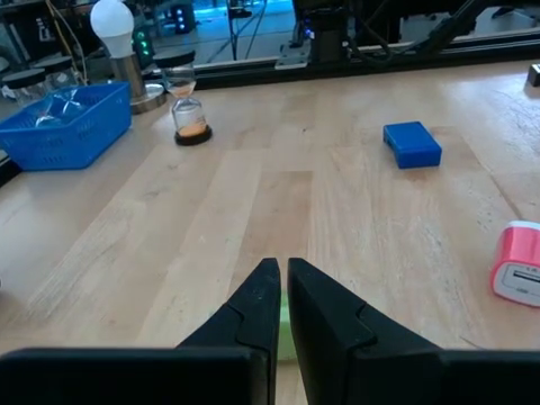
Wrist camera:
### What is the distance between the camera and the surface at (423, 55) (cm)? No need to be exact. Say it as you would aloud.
Fifty-three centimetres

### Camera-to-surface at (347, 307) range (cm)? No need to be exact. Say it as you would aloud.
Seven centimetres

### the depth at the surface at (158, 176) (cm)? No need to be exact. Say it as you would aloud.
Thirty-seven centimetres

